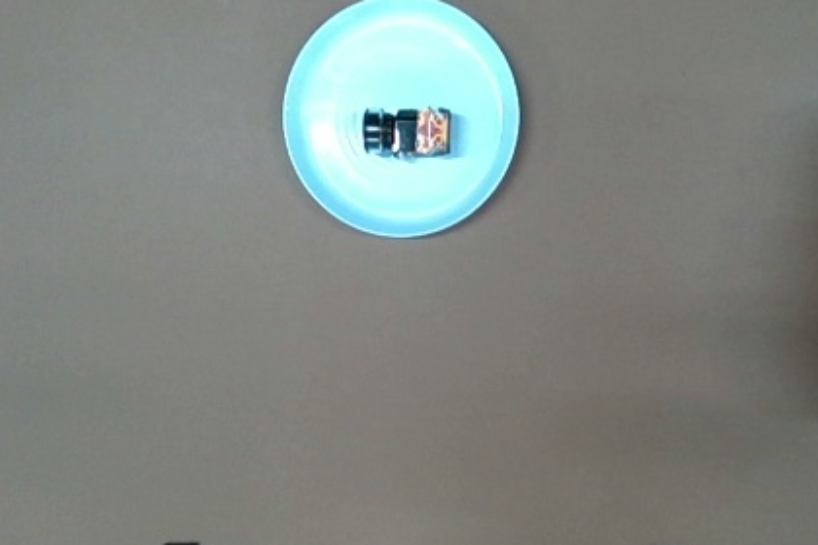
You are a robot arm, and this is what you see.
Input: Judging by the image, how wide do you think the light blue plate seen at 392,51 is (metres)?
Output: 0.184 m
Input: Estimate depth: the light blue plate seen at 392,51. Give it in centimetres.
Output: 59.0 cm
